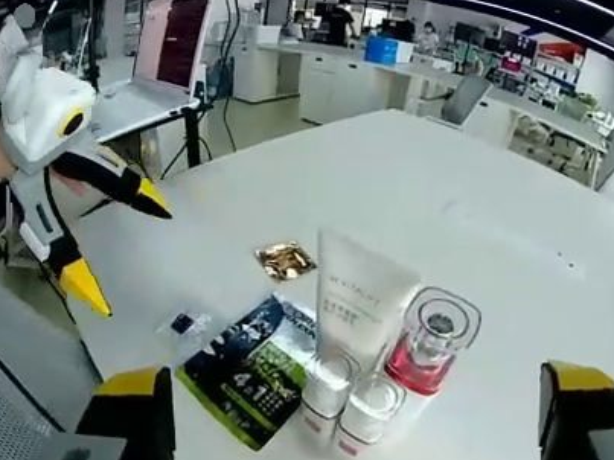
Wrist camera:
Comparing the open laptop at [162, 52] with the big white oval meeting tabletop at [512, 258], the object at greater depth is the open laptop.
From the camera's viewpoint, the closer of the point at [322, 328] and the point at [177, 265] is the point at [322, 328].
Checking the point at [532, 51] against the point at [113, 335], the farther from the camera turns out to be the point at [532, 51].
